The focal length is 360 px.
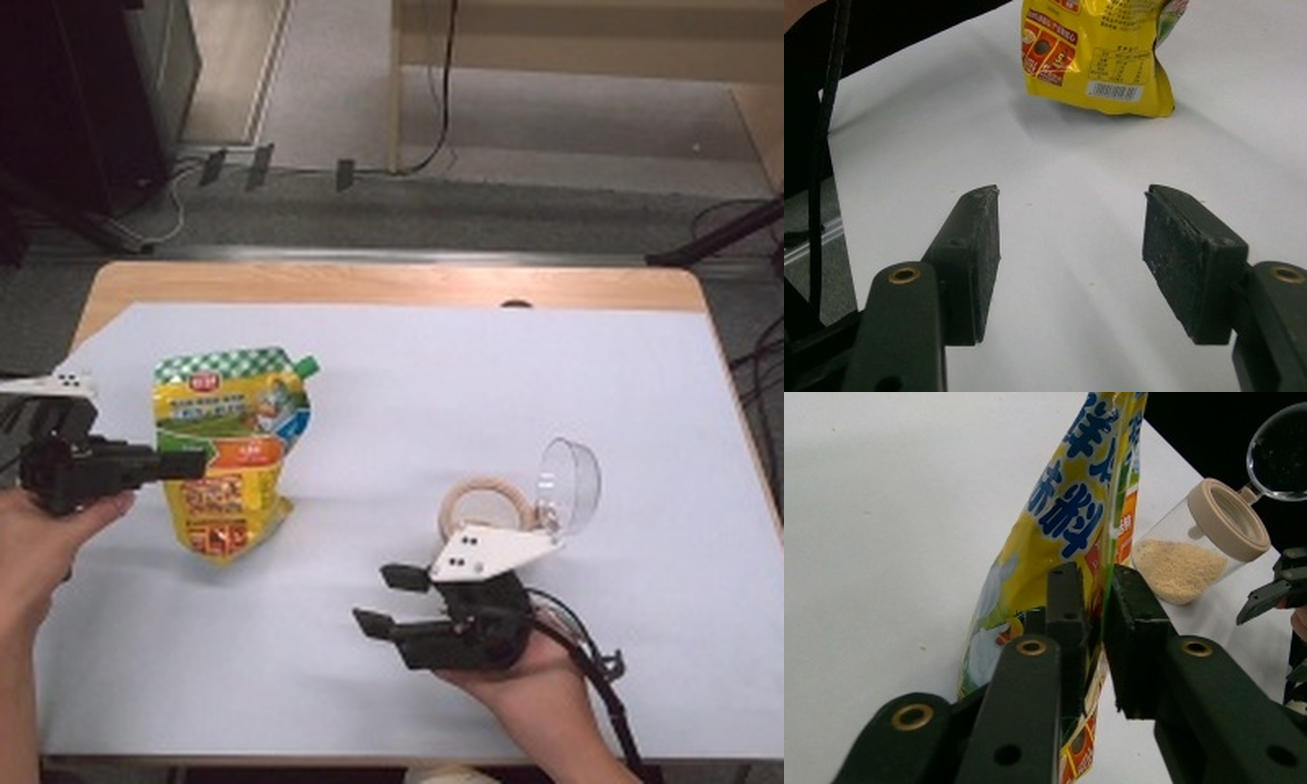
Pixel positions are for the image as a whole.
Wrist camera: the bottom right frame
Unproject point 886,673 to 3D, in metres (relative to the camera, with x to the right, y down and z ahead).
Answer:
(-0.080, 0.043, 0.180)

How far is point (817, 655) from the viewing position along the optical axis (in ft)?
0.557

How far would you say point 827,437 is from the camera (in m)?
0.241

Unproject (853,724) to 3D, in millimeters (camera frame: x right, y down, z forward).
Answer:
(-87, 62, 162)

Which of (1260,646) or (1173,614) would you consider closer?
(1173,614)

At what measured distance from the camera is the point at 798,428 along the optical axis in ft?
0.765

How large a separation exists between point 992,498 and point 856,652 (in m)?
0.162

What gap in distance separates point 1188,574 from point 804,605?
0.277 m

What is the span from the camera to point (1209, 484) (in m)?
0.297

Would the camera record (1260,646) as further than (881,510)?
Yes

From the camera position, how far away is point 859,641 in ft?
0.598

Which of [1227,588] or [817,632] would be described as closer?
[817,632]

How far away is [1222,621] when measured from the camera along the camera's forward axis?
370 mm

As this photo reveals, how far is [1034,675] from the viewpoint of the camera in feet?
0.205

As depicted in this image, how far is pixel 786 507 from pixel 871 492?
0.162 ft

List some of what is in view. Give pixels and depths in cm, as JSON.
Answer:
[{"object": "beige collar", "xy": [1214, 518], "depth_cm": 27.0}]

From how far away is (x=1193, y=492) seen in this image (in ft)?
0.964

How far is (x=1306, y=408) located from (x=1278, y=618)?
0.823 feet
